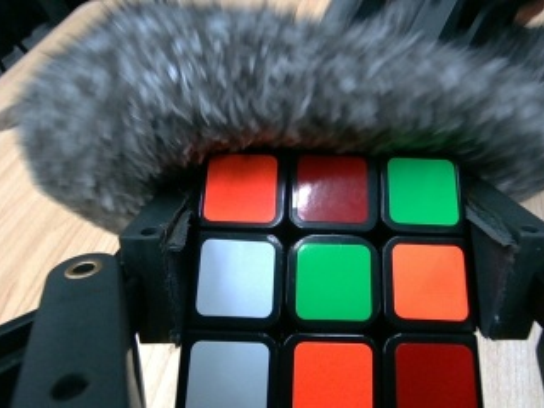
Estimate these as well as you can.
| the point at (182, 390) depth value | 7.4 cm |
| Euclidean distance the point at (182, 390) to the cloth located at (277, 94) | 6.2 cm |
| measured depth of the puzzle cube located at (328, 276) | 7.8 cm |
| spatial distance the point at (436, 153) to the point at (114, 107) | 7.2 cm |
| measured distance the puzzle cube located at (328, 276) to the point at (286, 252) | 1.1 cm |
